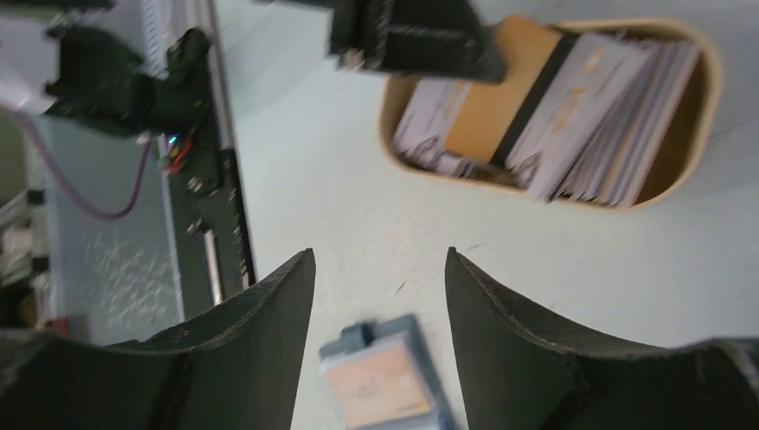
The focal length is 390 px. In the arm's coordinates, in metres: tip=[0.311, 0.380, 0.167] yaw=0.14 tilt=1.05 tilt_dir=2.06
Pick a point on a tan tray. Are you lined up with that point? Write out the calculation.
Tan tray: at (684, 143)
Spot straight below the gripper: (488, 249)
Gap right in the picture ≈ 0.112 m
Gap up in the picture ≈ 0.056 m
Picture right, in the arm's axes = (cos(yaw), sin(yaw)) = (cos(0.14), sin(0.14)) = (0.990, 0.140)
Picture up, in the arm's axes = (-sin(yaw), cos(yaw)) = (-0.140, 0.990)
Move = gap right * picture right + gap up * picture up = 0.112 * (0.990, 0.140) + 0.056 * (-0.140, 0.990) = (0.103, 0.071) m
Target = tip + move = (0.311, 0.380) + (0.103, 0.071) = (0.414, 0.451) m
Length of the move = sqrt(0.103^2 + 0.071^2) = 0.125 m
Lined up (within 0.02 m)? 0.125 >= 0.02, so no
